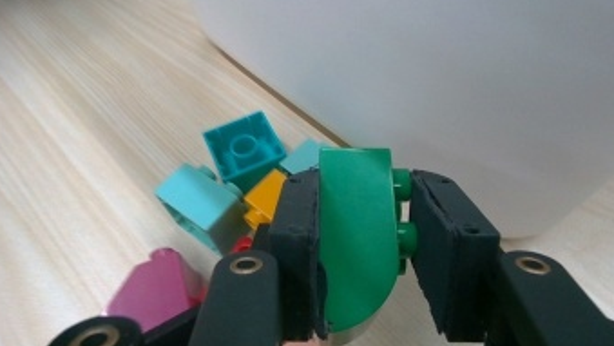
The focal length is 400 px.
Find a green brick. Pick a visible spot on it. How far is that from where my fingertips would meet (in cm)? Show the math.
Where the fingertips would meet: at (361, 198), depth ≈ 11.2 cm
Green brick: at (357, 240), depth ≈ 9.7 cm
Ahead = object depth - fingertip depth = 9.7 - 11.2 = -1.5 cm
Right of the fingertips ≈ -0.2 cm
Down from the fingertips ≈ 0.9 cm
Straight-line distance = √(ahead² + right² + down²) = √((-1.5)² + (-0.2)² + 0.9²) = 1.8 cm
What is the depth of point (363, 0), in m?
0.12
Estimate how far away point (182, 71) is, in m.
0.25
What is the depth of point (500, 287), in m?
0.07
